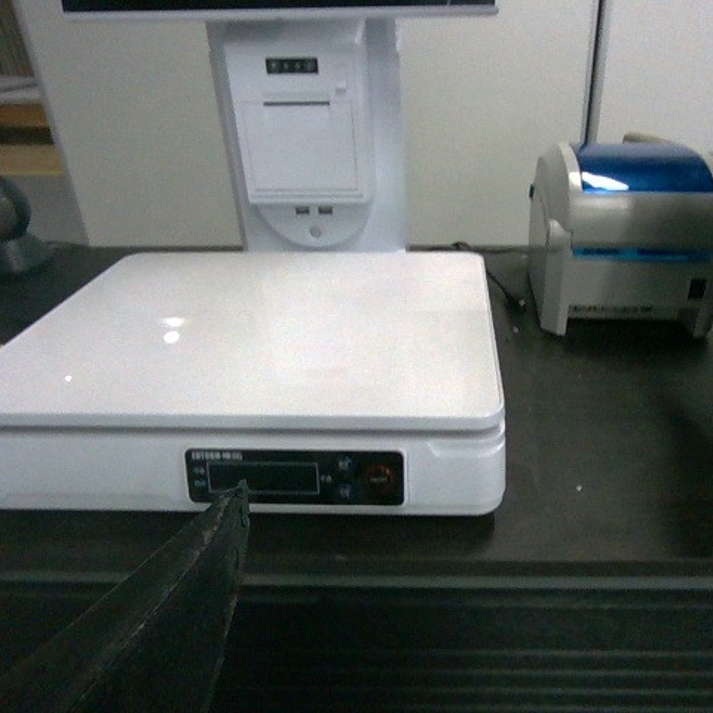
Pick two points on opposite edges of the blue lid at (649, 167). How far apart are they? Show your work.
Real size ≈ 11.9 cm
Opposite edges: (580, 167), (706, 167)
Apparent size = 706 - 580 = 126 px
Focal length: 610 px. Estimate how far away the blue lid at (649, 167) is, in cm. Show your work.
Distance from the camera = focal length * real size / apparent size = 610 * 11.9 / 126 = 57.6 cm
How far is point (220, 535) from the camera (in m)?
0.09
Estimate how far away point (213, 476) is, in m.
0.37
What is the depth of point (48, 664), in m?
0.07
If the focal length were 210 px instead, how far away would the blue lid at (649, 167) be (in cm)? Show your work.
Distance from the camera = focal length * real size / apparent size = 210 * 11.9 / 126 = 19.8 cm
